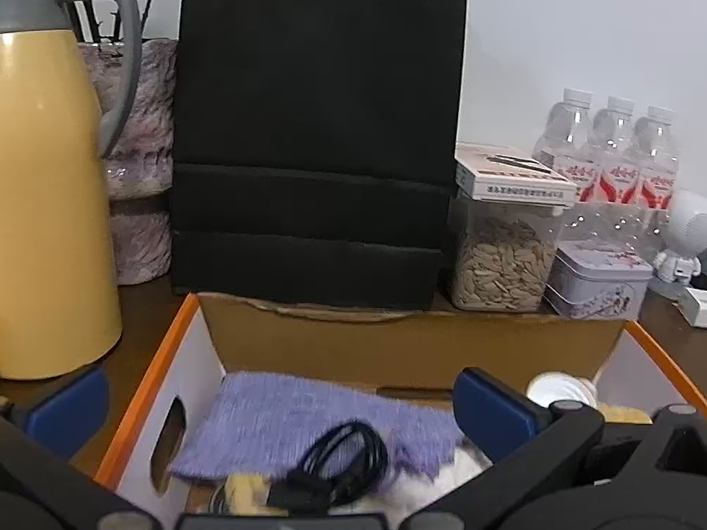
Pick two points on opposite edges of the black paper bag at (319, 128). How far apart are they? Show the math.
Physical size ≈ 25.4 cm
Opposite edges: (173, 120), (457, 136)
Size in the image = √((457 − 173)² + (136 − 120)²) = 284 px
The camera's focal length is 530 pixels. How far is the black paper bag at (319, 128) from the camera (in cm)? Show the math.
Distance from the camera = focal length × physical size ÷ size in the image = 530 × 25.4 ÷ 284 = 47.4 cm
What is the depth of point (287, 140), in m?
0.465
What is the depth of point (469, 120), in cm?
55.3
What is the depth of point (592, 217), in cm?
52.9
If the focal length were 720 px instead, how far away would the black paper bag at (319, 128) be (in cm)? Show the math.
Distance from the camera = focal length × physical size ÷ size in the image = 720 × 25.4 ÷ 284 = 64.4 cm
